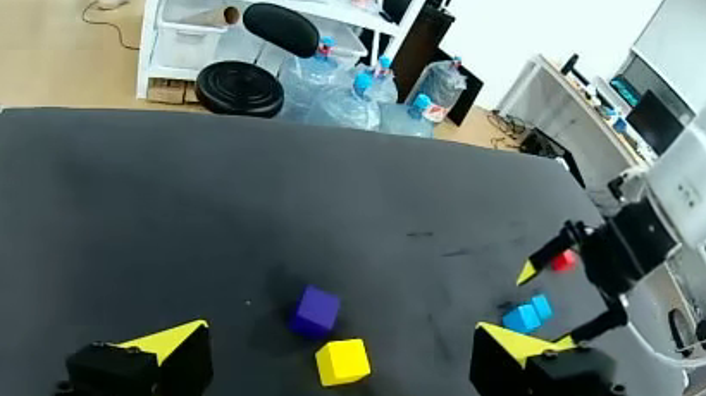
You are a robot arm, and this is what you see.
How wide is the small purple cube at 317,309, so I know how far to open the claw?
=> 1.3 inches
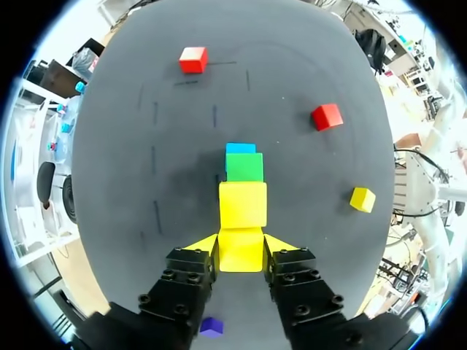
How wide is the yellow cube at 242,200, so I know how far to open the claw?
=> 1.2 inches
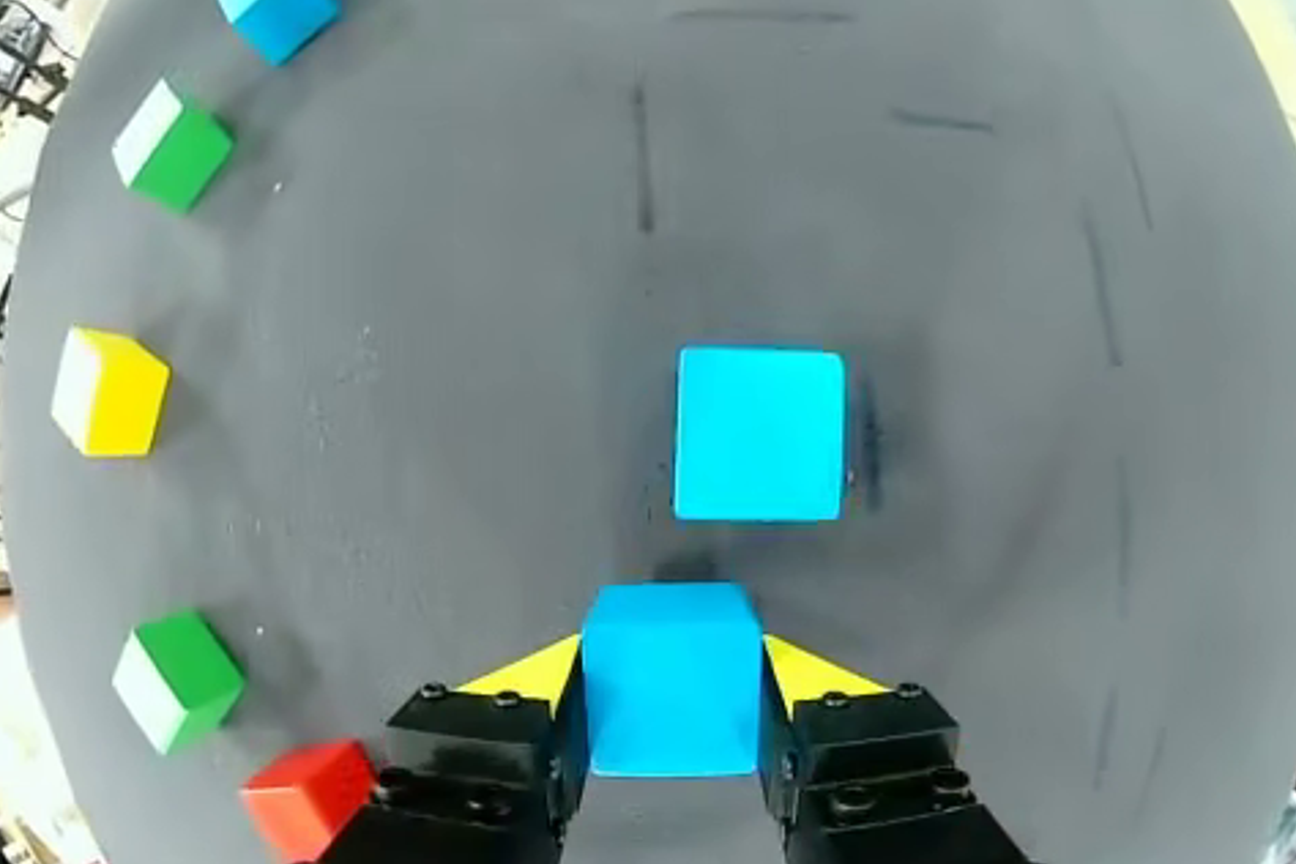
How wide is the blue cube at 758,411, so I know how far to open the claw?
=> 1.1 inches
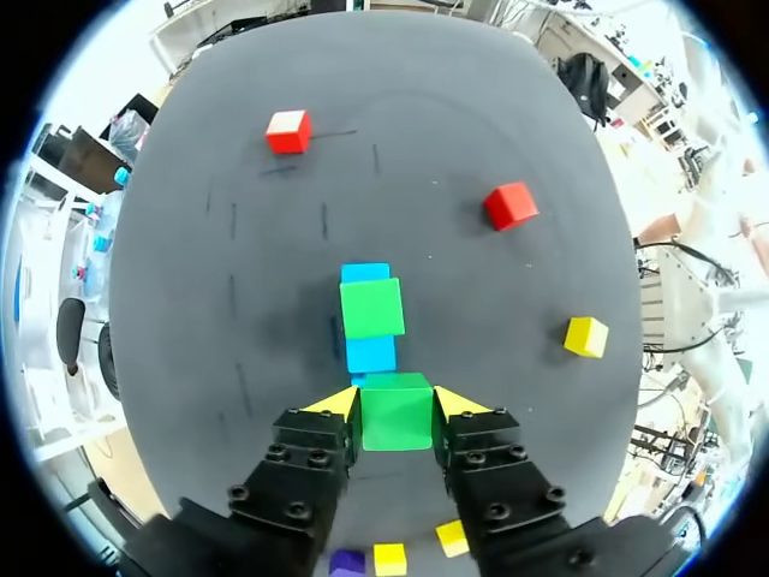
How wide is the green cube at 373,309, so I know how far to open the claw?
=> 1.2 inches
